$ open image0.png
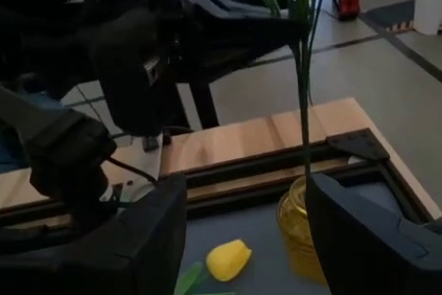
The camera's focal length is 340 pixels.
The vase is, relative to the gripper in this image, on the right.
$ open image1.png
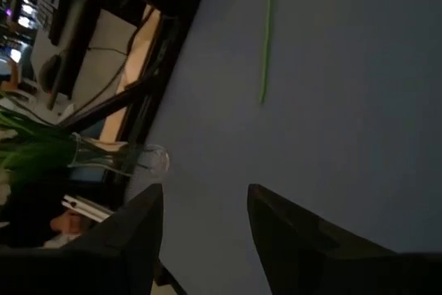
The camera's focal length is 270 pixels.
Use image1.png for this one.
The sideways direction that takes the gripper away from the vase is right.
